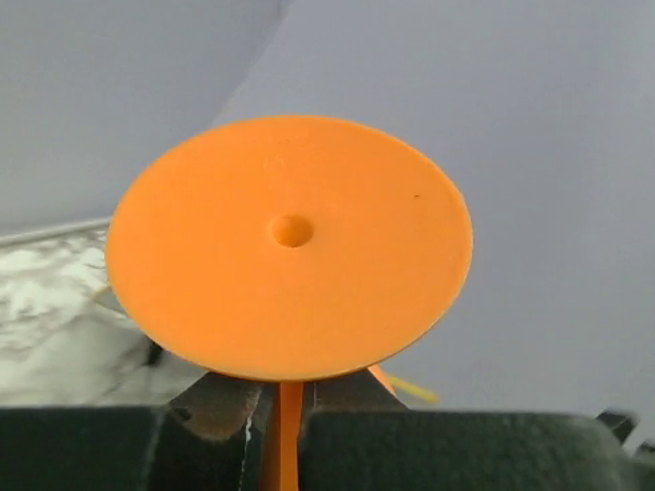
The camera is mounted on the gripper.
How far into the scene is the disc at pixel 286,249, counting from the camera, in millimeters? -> Around 107 millimeters.
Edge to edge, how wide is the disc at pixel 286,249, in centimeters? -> Best guess: 7.4 centimeters.
